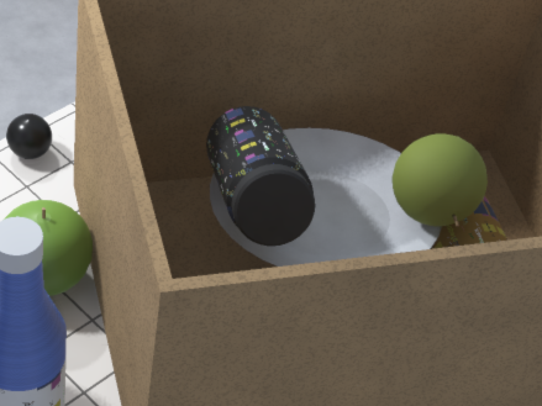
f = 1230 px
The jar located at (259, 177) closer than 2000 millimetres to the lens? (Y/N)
Y
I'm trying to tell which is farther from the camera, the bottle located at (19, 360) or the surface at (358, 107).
surface at (358, 107)
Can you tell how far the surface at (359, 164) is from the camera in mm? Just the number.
1023
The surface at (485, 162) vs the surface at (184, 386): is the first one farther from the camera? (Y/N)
Y
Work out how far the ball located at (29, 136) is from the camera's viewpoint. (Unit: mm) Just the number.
1047
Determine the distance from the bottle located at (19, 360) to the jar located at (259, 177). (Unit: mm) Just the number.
206
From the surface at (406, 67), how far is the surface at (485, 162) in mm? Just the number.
152
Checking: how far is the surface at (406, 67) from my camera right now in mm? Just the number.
1051
